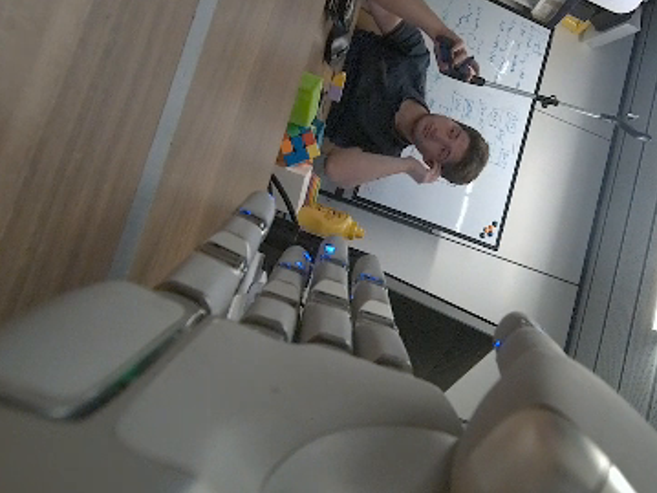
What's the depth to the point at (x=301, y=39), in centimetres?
43.7 cm
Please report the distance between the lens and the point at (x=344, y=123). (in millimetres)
1358 mm
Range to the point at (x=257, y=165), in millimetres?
410 mm
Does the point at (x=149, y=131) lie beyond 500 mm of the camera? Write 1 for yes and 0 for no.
0
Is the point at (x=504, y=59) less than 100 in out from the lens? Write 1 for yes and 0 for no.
1
